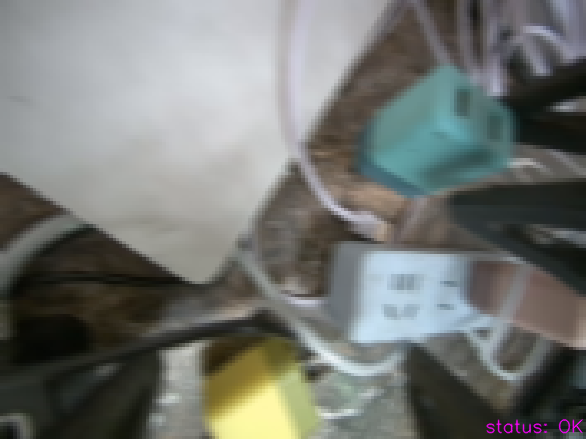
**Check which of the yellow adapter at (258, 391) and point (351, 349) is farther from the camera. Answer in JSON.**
{"estimate": "point (351, 349)"}

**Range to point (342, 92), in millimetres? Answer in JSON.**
{"estimate_mm": 136}

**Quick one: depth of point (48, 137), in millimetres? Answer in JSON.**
{"estimate_mm": 73}

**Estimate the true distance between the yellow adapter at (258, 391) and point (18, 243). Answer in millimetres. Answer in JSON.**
{"estimate_mm": 103}

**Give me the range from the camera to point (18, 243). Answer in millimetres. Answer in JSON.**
{"estimate_mm": 78}

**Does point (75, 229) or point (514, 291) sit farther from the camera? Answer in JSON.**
{"estimate": "point (514, 291)"}

